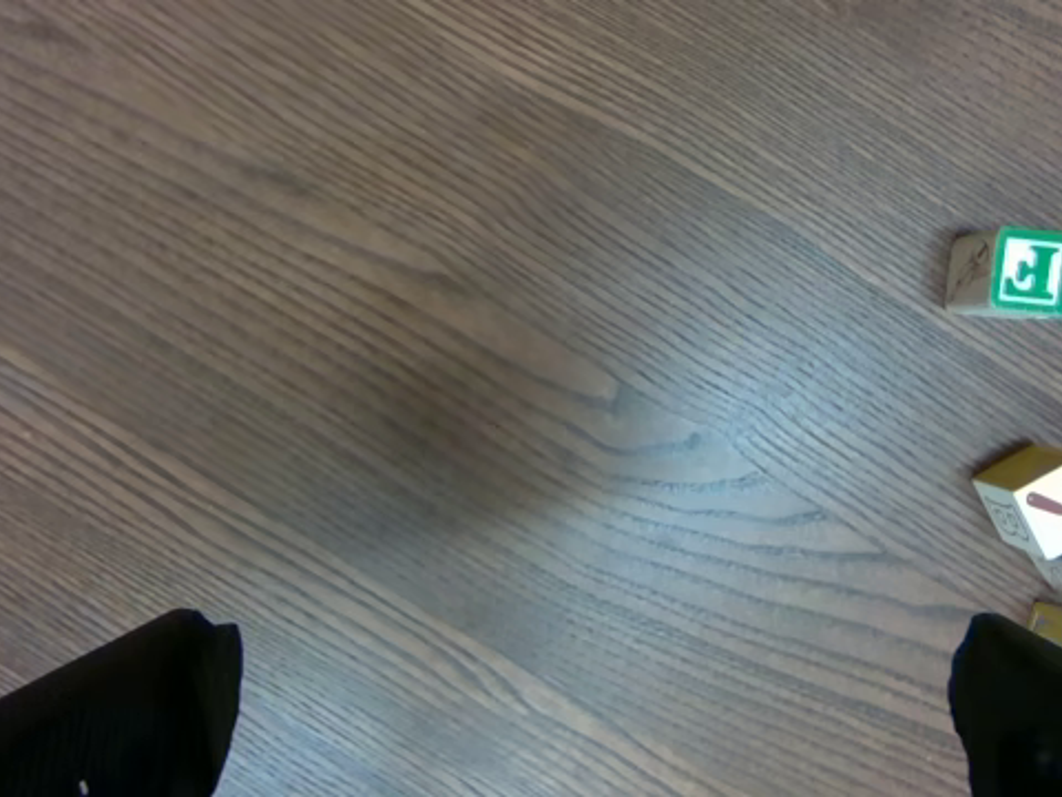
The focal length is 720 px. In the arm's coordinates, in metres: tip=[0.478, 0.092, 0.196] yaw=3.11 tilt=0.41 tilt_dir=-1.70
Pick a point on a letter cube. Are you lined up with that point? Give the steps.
Letter cube: pixel (1040, 494)
Spot straight below the gripper: (547, 461)
Error right in the picture ~ 0.186 m
Error up in the picture ~ -0.008 m
Picture right, in the arm's axes = (cos(yaw), sin(yaw)) = (cos(3.11), sin(3.11)) = (-1.000, 0.032)
Picture up, in the arm's axes = (-sin(yaw), cos(yaw)) = (-0.032, -1.000)
Move = error right * picture right + error up * picture up = 0.186 * (-1.000, 0.032) + (-0.008) * (-0.032, -1.000) = (-0.186, 0.014) m
Goal = tip + move = (0.478, 0.092) + (-0.186, 0.014) = (0.292, 0.106) m
Length of the move = sqrt((-0.186)**2 + 0.014**2) = 0.187 m
Lined up (within 0.02 m)? 0.187 >= 0.02, so no
